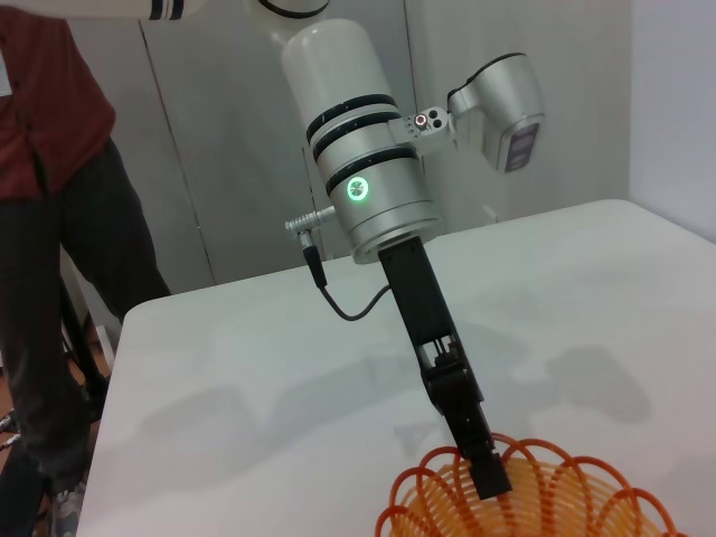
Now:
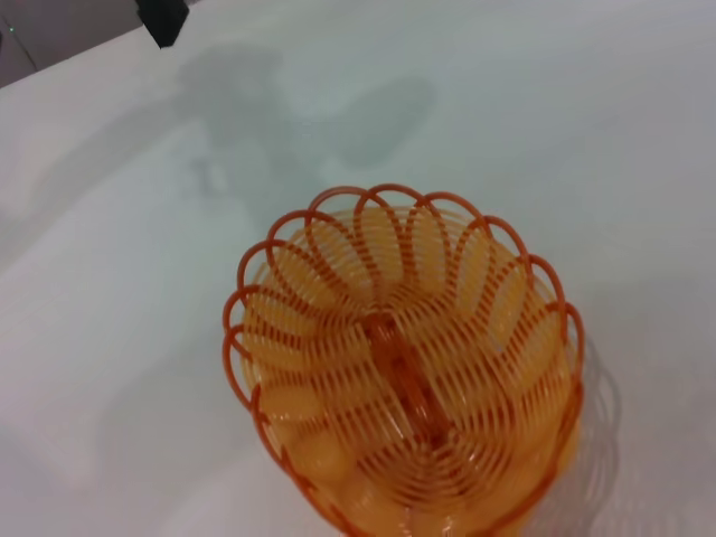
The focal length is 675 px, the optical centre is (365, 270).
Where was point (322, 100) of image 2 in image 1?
[474, 348]
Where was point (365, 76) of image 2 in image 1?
[515, 335]
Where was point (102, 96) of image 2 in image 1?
[284, 307]
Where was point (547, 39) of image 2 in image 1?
[693, 338]
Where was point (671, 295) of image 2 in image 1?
out of view
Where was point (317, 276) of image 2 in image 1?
[456, 514]
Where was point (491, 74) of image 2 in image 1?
[636, 358]
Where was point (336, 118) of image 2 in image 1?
[485, 366]
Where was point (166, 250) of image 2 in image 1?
[316, 453]
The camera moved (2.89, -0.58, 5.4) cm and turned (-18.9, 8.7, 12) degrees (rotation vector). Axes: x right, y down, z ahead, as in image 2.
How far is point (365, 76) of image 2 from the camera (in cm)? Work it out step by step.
Same point in image 1: (515, 335)
Lens distortion: small
Without the rotation = (515, 335) rotated by (18.9, -8.7, -12) degrees = (399, 89)
Shift in x = 399 − 365 = 34 px
Pixels from centre = 399 − 365 = 34 px
Depth = (focal length × move right − pixels from centre × move ahead) ÷ shift = (675 × 2.89 − 34 × 5.4) ÷ 34 = (1950.75 − 183.6) ÷ 34 = 1767.15 ÷ 34 = 52.0 cm
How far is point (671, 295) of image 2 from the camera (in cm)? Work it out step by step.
Same point in image 1: out of view, so can't triangulate
Estimated depth ≈ 32.7 cm
